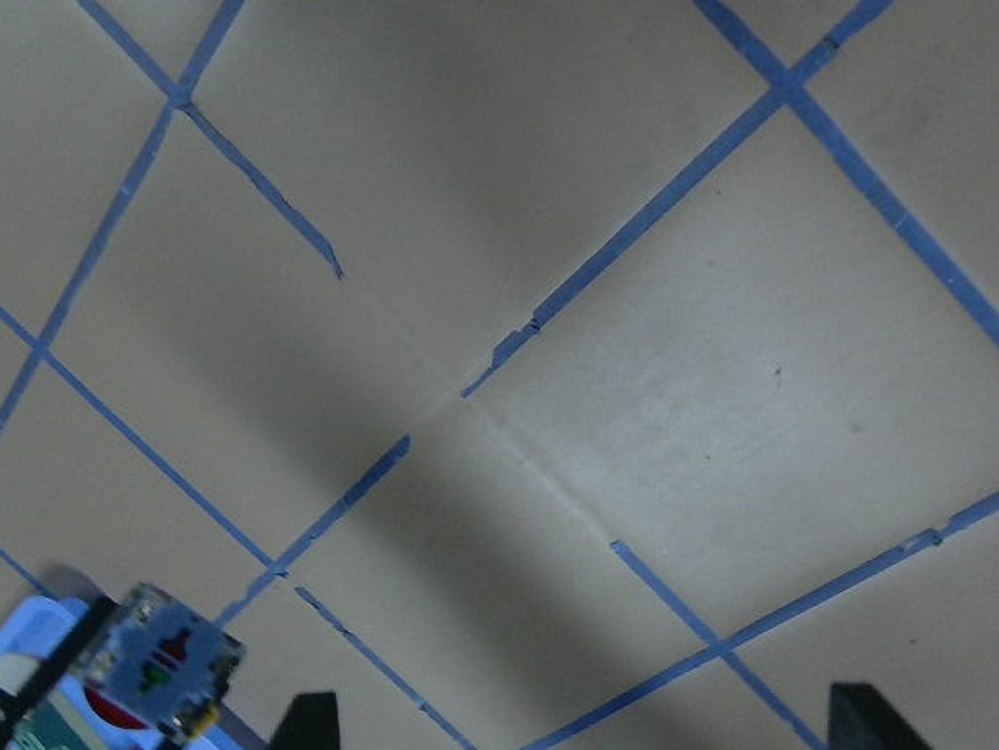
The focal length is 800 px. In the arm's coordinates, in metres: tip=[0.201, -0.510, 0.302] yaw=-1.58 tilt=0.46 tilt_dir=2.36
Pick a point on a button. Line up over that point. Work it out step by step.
Button: at (161, 665)
Going straight down, the gripper lands at: (731, 299)
Offset right in the picture ≈ -0.133 m
Offset up in the picture ≈ -0.043 m
Picture right, in the arm's axes = (cos(yaw), sin(yaw)) = (cos(-1.58), sin(-1.58)) = (-0.009, -1.000)
Picture up, in the arm's axes = (-sin(yaw), cos(yaw)) = (1.000, -0.009)
Move = offset right * picture right + offset up * picture up = -0.133 * (-0.009, -1.000) + (-0.043) * (1.000, -0.009) = (-0.042, 0.133) m
Target = tip + move = (0.201, -0.510) + (-0.042, 0.133) = (0.159, -0.377) m
Length of the move = sqrt((-0.042)^2 + 0.133^2) = 0.139 m
Lined up already (within 0.02 m)? 0.139 >= 0.02, so no
